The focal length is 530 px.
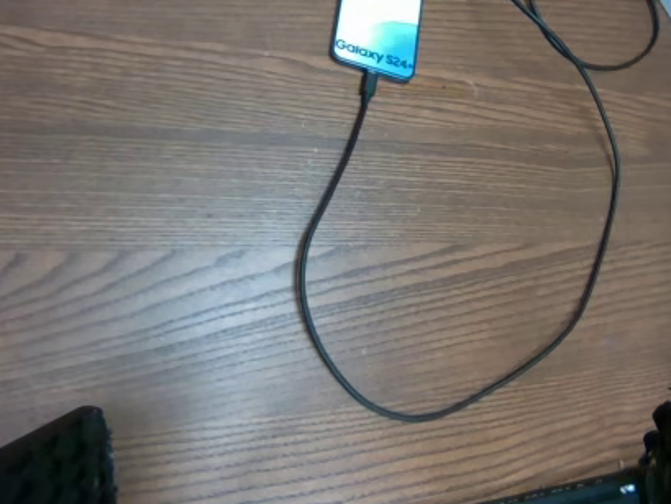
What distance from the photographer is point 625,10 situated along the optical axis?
0.57 meters

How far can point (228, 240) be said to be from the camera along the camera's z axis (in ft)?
1.29

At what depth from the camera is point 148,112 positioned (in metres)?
0.40

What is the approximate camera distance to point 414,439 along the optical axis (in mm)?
401

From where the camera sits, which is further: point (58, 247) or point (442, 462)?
point (442, 462)

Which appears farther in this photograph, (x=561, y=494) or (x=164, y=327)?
(x=561, y=494)

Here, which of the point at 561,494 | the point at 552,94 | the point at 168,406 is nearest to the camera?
the point at 168,406

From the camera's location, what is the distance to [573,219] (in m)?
0.49

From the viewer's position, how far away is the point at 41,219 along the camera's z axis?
14.22 inches

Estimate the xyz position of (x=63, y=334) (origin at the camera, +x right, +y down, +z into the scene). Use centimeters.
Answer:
(-17.3, 5.2, 35.1)

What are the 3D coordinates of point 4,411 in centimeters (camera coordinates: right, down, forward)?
(-20.0, 9.6, 33.4)

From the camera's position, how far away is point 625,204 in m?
0.51

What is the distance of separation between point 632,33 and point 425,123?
0.982 ft

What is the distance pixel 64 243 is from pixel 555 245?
39.6 cm

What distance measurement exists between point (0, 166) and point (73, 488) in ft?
1.12

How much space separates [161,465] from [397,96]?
33.7 cm

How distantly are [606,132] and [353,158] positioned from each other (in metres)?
0.28

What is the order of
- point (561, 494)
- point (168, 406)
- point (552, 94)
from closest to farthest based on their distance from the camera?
point (168, 406), point (561, 494), point (552, 94)

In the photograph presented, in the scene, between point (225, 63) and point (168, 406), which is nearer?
point (168, 406)

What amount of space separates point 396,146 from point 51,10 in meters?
0.27

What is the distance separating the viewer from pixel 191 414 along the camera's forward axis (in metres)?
0.36

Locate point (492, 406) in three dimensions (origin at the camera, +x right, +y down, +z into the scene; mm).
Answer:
(128, 125, 426)

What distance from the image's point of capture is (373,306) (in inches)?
16.28
